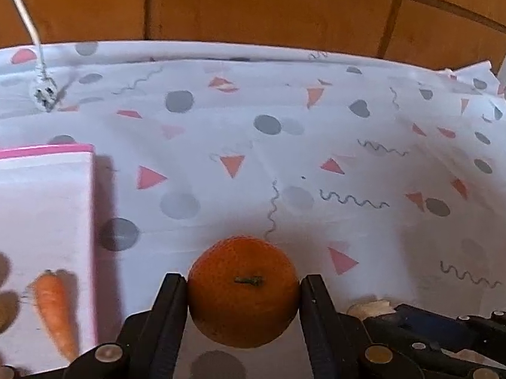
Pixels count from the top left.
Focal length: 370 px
Operator: If a function returns true when its first argument is farther from the camera, does `check(the orange mandarin at column 243, row 290, the carrot at column 57, row 313)` return true?
Robot: No
Operator: To approach the carrot at column 57, row 313 from the side facing the orange mandarin at column 243, row 290, do I come in from the left or right, in the camera view?
Robot: Right
Operator: Would 'it's to the right of the carrot at column 57, row 313' be a correct hint for locating the orange mandarin at column 243, row 290 in this photo?
Robot: Yes
